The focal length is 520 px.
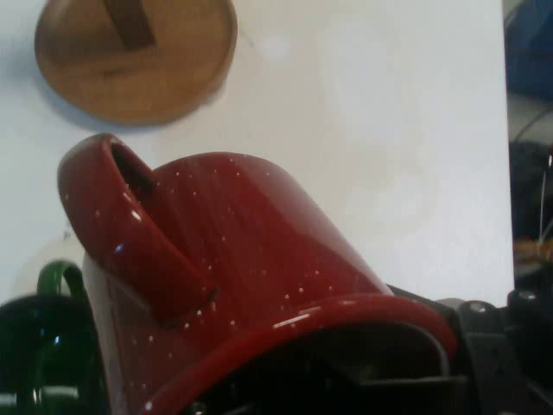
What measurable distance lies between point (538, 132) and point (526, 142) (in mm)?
28

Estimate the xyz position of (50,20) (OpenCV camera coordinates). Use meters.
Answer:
(-0.166, -0.137, 0.387)

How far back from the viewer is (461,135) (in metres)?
0.386

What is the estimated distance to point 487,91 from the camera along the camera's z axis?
0.396 metres

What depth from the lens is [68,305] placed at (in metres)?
0.290

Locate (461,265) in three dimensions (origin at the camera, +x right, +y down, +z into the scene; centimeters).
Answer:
(12.6, 4.0, 35.8)

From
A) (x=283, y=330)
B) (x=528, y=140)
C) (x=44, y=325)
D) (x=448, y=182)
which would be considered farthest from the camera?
(x=528, y=140)

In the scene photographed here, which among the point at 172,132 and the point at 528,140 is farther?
the point at 528,140

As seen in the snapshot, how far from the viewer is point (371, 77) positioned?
15.74 inches

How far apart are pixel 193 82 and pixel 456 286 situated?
0.233 meters

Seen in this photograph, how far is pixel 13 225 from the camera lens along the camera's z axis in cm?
36.8

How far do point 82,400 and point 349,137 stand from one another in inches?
9.77

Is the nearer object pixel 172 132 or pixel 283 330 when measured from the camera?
pixel 283 330

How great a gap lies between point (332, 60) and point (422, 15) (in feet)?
0.268

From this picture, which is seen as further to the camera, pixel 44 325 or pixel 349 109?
pixel 349 109

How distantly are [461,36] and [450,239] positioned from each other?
164 mm

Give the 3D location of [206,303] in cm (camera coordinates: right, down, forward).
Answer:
(-1.5, 2.1, 11.3)

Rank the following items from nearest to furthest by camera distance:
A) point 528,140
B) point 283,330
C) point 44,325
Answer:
point 283,330 → point 44,325 → point 528,140

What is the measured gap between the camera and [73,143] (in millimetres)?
386

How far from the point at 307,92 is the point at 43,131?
197mm

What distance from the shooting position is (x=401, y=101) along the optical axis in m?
0.394

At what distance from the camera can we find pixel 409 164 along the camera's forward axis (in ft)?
1.245

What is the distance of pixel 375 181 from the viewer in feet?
1.234
